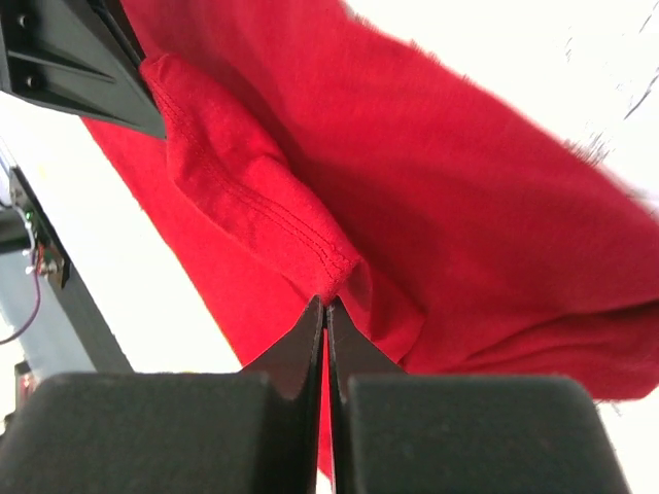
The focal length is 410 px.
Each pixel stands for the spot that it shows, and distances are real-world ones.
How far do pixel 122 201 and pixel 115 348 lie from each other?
0.698 feet

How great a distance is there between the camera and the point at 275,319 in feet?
0.894

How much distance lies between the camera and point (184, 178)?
19.9cm

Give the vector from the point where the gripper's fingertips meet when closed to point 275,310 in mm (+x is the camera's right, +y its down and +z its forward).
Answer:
(-35, 20, 123)

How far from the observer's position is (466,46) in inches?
6.42

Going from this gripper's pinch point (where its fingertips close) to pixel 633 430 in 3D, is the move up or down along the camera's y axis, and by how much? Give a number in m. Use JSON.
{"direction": "down", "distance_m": 0.051}

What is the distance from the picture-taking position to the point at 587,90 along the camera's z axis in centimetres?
14.2

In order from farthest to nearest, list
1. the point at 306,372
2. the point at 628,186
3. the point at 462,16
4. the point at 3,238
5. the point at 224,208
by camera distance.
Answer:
the point at 3,238
the point at 224,208
the point at 462,16
the point at 628,186
the point at 306,372

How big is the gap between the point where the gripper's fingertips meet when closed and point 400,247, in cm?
6.6

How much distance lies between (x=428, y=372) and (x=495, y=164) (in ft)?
0.338

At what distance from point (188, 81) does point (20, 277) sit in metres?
0.744

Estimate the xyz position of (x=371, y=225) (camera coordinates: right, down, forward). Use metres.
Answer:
(0.021, -0.013, 0.208)

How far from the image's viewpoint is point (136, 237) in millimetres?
394

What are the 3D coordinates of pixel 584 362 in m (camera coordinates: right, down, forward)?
(0.100, 0.044, 0.157)

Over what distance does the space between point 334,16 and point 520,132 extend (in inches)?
4.13

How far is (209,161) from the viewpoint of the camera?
0.198 m

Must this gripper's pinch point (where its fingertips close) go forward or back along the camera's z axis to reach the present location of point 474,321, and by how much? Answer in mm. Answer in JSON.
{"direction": "forward", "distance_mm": 32}

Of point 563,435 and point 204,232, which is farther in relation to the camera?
point 204,232

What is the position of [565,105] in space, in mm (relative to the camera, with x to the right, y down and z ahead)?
(86, -54, 147)

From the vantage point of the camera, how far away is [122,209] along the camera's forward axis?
400 millimetres

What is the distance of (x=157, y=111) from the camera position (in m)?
0.210

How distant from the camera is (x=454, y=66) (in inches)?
6.60

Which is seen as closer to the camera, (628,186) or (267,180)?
(628,186)

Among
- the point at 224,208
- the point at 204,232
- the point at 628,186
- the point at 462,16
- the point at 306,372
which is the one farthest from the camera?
the point at 204,232

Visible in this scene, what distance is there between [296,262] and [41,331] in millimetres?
777

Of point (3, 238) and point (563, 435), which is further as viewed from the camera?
point (3, 238)

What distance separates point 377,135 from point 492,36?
6.2 centimetres
